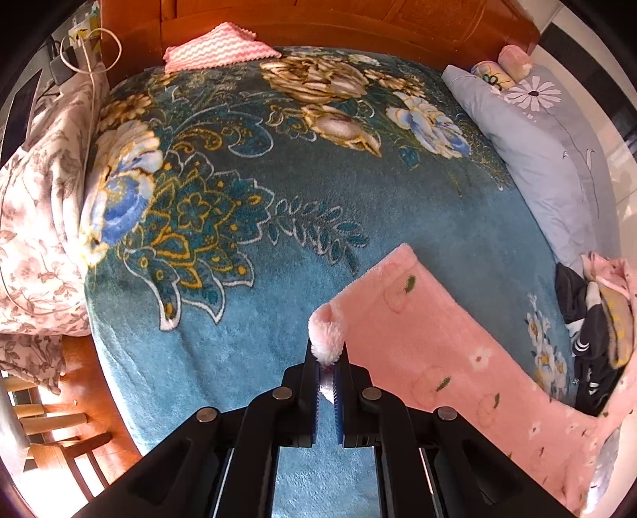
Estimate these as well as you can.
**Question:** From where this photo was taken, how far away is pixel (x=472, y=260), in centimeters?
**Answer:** 27 cm

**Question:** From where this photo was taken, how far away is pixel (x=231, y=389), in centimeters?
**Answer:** 16 cm

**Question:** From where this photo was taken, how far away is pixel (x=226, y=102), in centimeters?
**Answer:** 26 cm

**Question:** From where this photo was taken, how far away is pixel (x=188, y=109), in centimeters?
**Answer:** 23 cm

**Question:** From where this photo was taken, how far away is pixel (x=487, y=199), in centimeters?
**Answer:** 33 cm

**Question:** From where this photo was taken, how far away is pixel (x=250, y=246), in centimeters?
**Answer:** 20 cm

